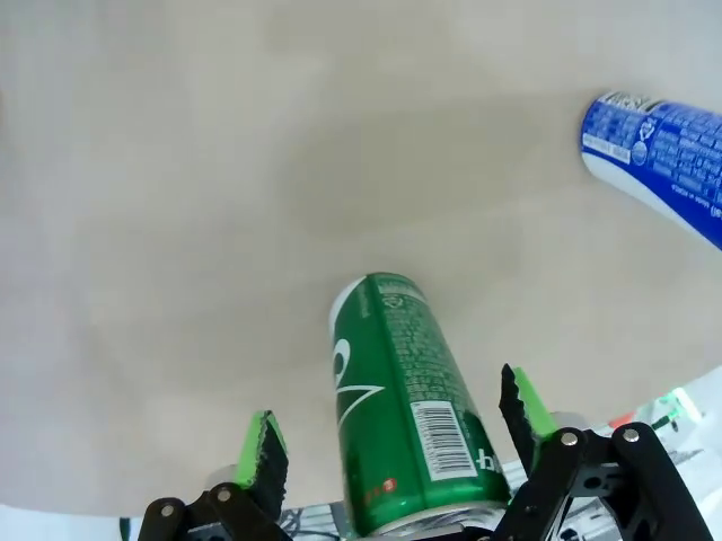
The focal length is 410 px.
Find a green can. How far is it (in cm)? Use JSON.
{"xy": [420, 461], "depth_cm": 10.1}
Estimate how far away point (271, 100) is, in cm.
15.9
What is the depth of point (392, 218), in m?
0.193
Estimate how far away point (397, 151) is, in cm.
17.7
